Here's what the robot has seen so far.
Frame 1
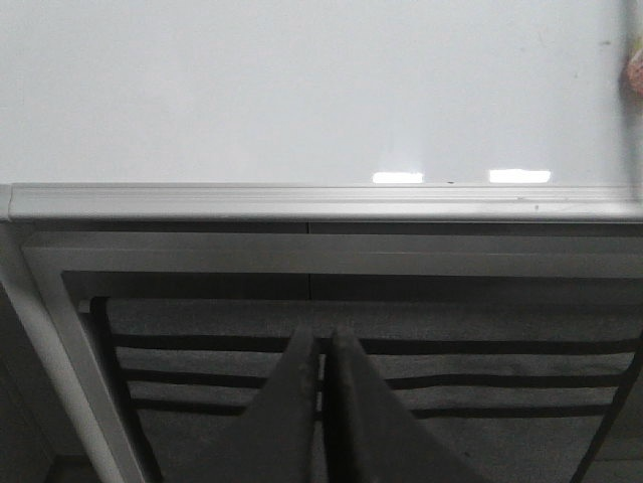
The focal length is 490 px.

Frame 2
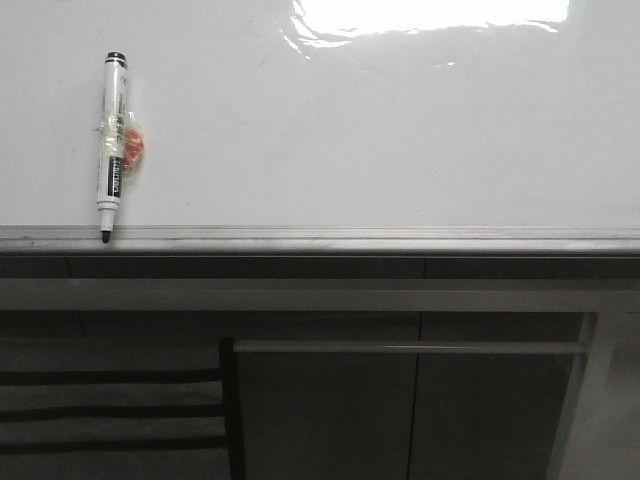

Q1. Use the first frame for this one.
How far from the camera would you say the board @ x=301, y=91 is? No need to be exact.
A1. 27 cm

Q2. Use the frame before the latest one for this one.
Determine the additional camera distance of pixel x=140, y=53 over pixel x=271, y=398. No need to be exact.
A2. 19 cm

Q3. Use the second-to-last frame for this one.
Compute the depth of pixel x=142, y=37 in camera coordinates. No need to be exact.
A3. 27 cm

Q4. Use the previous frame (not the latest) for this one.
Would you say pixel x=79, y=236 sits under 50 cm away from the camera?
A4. yes

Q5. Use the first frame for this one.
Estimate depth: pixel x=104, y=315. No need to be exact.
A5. 37 cm

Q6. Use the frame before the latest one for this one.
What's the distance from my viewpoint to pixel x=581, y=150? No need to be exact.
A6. 26 cm

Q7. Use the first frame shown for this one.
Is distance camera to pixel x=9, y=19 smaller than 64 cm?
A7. yes

